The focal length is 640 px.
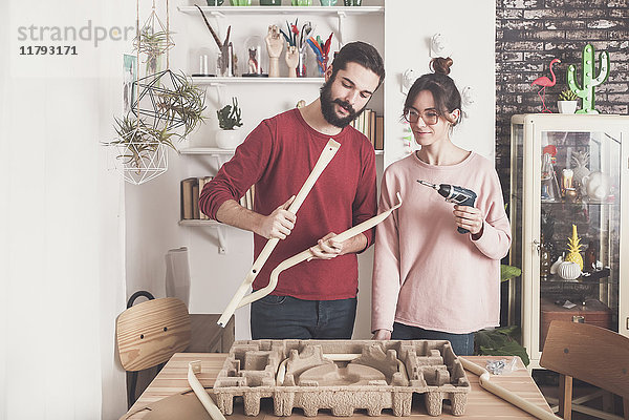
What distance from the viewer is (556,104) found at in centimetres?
413

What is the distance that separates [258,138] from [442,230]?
71 cm

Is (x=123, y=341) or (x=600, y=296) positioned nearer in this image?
(x=123, y=341)

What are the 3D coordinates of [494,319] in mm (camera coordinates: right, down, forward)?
(594, 362, 2117)

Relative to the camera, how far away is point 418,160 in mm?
2129

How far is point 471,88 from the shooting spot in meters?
3.88

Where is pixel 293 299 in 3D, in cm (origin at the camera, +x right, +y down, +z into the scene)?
(-7, 31, 220)

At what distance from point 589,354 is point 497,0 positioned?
281cm

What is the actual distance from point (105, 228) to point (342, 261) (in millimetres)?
839

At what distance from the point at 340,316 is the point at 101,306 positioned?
0.83m

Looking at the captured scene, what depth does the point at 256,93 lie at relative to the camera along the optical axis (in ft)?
13.4

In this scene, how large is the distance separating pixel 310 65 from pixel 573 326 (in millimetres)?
2466

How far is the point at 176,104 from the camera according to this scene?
104 inches

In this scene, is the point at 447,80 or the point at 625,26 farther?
the point at 625,26

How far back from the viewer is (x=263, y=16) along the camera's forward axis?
13.2 ft

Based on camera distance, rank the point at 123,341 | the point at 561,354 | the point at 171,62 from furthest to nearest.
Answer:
the point at 171,62 → the point at 123,341 → the point at 561,354

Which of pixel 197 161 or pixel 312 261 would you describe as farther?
pixel 197 161

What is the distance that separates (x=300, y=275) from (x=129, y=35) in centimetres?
127

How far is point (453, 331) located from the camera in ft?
6.67

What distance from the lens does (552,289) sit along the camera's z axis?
389 cm

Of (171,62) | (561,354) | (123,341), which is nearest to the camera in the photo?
(561,354)

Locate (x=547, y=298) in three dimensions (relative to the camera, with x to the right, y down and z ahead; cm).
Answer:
(142, 54, 389)

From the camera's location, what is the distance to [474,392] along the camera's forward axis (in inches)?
67.1
